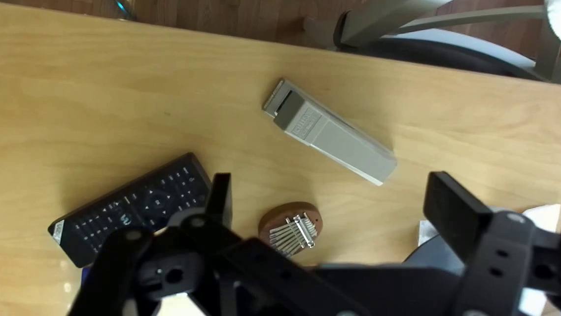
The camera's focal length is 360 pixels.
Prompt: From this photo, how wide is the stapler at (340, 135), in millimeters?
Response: about 35 millimeters

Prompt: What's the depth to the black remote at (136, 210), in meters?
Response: about 0.351 meters

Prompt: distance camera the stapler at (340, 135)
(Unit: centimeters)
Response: about 31.5 centimeters

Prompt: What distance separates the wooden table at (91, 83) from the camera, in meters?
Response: about 0.340 meters

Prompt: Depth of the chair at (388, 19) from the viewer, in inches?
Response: about 17.6 inches

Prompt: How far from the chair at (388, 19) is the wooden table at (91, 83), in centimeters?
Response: about 34.7 centimeters

